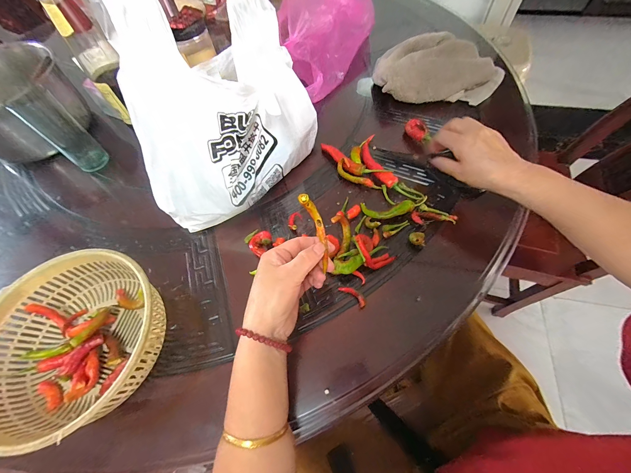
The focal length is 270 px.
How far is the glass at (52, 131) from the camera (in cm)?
44.9
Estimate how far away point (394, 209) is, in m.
0.389
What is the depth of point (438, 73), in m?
0.490
